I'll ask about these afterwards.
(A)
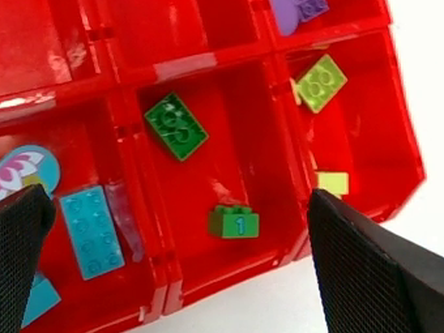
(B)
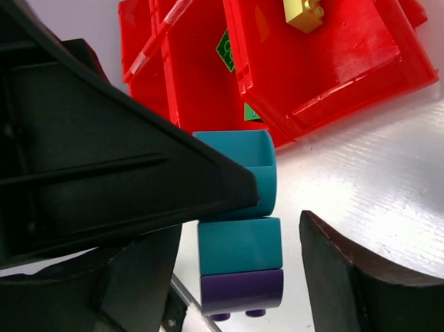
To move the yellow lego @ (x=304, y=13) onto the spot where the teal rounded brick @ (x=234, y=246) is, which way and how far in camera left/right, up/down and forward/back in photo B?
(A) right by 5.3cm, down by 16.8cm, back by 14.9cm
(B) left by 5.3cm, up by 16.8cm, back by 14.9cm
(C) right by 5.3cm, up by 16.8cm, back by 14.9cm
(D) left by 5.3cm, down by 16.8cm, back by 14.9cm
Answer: D
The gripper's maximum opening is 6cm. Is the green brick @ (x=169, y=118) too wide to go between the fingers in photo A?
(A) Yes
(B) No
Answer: B
